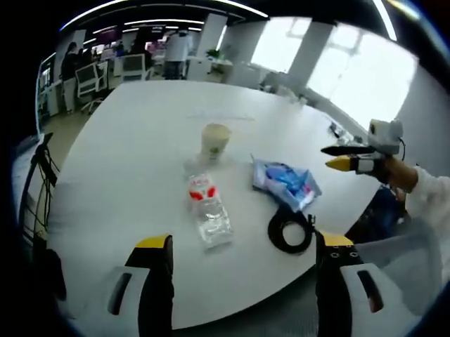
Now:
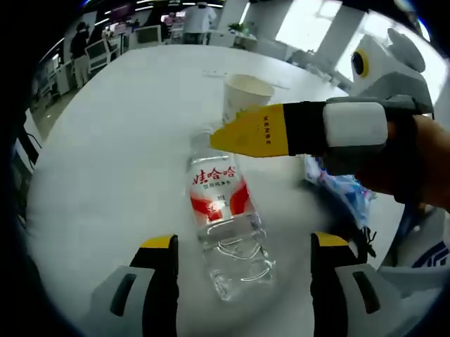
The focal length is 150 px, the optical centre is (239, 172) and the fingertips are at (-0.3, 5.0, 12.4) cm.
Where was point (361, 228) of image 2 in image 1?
[296, 213]
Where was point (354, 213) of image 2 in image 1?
[290, 204]
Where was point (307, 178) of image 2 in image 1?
[256, 185]
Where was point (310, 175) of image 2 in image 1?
[258, 183]
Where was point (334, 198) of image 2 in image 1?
[275, 196]
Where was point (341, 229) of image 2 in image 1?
[282, 215]
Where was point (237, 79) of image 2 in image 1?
[208, 129]
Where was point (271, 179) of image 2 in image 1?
[233, 187]
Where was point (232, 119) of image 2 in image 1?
[207, 154]
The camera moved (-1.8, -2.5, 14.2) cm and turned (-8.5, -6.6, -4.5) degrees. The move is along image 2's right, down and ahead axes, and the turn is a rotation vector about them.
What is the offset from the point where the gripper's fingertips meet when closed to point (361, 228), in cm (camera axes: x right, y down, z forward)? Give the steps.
In image 1: (296, 213)
Lens distortion: too large to triangulate
Depth by eye ≈ 14.1 cm
Right of the camera ≈ 16.5 cm
Down from the camera ≈ 7.6 cm
From the fingertips = (right, down, depth) - fingertips = (16.5, 7.6, 14.1) - (-0.3, 5.0, 12.4) = (16.8, 2.6, 1.7) cm
Between the fingers? no
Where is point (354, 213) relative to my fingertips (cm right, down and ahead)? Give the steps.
In image 1: (290, 204)
Lens distortion: too large to triangulate
Depth by eye ≈ 15.0 cm
Right of the camera ≈ 15.5 cm
Down from the camera ≈ 5.6 cm
From the fingertips = (right, down, depth) - fingertips = (15.5, 5.6, 15.0) - (-0.3, 5.0, 12.4) = (15.8, 0.6, 2.6) cm
Between the fingers? no
